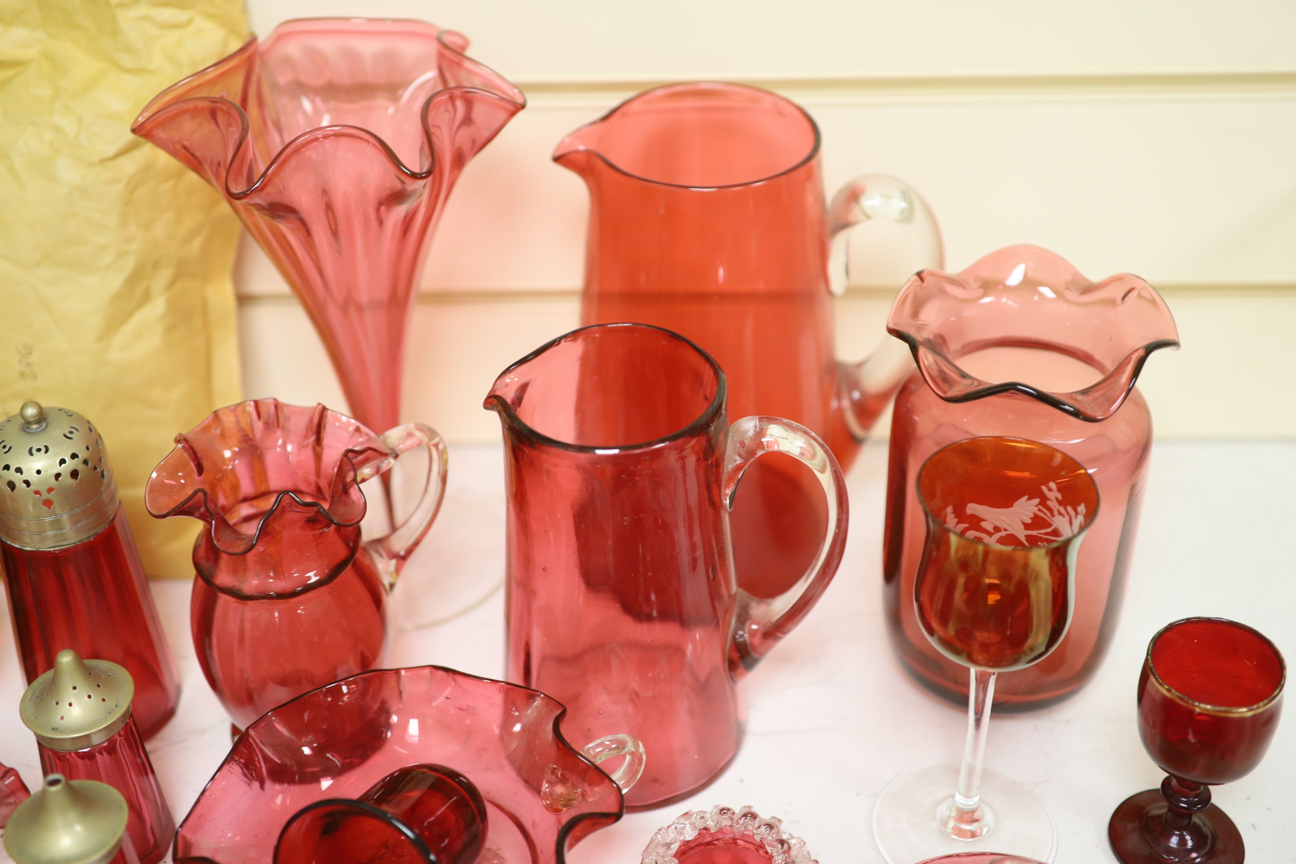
Quick check: width of the clear glass handle seen at (888, 353)?
=> ~50 millimetres
Checking: how far is the clear glass handle seen at (888, 353) from my camera right now?
=> ~815 millimetres
Tell me the width of the large cranberry glass jug seen at (744, 277) in the real world.
=> ~209 millimetres
